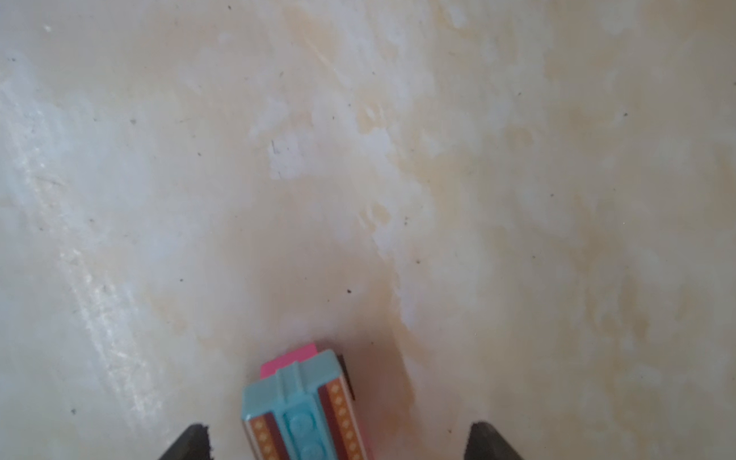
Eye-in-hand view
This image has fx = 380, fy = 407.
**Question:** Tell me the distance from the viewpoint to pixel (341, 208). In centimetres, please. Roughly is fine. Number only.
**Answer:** 12

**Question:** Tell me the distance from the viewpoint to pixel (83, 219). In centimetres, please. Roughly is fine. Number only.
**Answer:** 10

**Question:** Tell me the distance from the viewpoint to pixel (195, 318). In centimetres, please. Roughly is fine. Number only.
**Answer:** 11

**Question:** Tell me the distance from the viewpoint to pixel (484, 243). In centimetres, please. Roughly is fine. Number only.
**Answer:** 13

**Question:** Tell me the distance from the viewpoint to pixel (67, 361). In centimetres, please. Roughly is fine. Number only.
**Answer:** 10

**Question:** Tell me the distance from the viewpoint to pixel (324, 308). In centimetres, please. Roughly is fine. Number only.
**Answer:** 12

